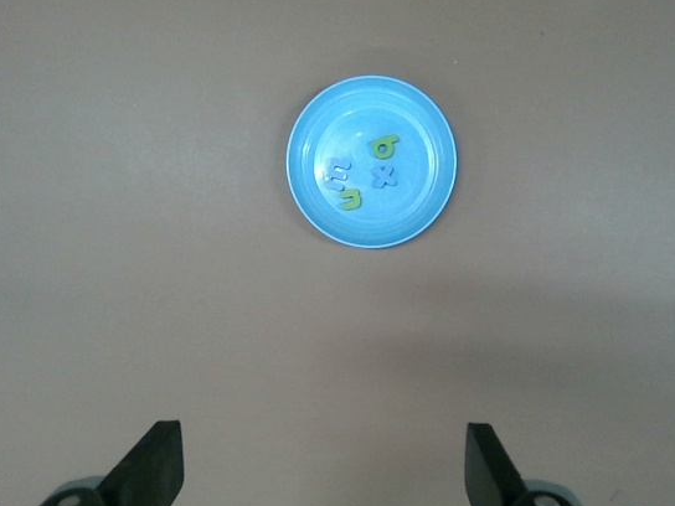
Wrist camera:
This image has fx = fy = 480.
### The surface at (24, 177) is how far from the camera?
A) 0.597 meters
B) 1.896 meters
C) 1.064 meters
D) 0.335 meters
A) 0.597 meters

### In this photo, does the blue plate near (420, 201) lie less than 1 meter from the point the shot was taken from?
A) Yes
B) No
A) Yes

### In this image, is the surface at (89, 352) over 0.3 meters away from the camera?
A) No
B) Yes
B) Yes

### dist the surface at (89, 352) to the blue plate near (420, 201)?
A) 0.455 meters
B) 0.260 meters
C) 1.386 meters
D) 0.794 meters
A) 0.455 meters

### please estimate depth for the surface at (17, 460)
A) 0.624 meters
B) 0.971 meters
C) 0.400 meters
A) 0.624 meters

### How distant is the surface at (635, 480) from the surface at (24, 177)?
A) 1.333 meters
B) 2.038 meters
C) 0.571 meters
D) 0.873 meters
D) 0.873 meters

